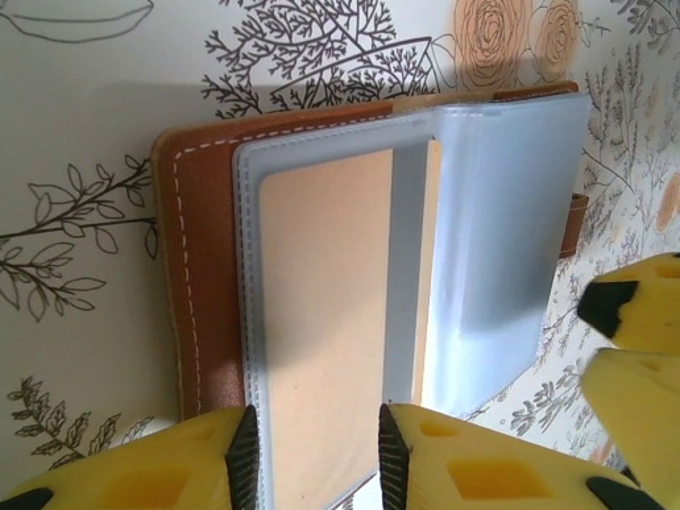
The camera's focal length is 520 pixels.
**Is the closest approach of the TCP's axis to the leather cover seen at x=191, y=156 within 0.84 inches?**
nope

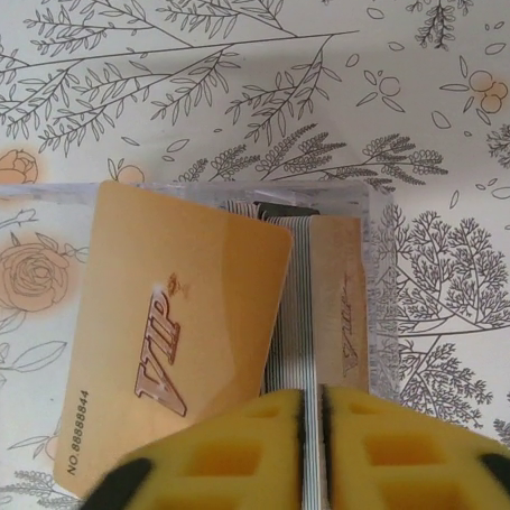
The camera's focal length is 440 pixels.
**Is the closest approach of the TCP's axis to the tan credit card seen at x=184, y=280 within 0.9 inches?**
nope

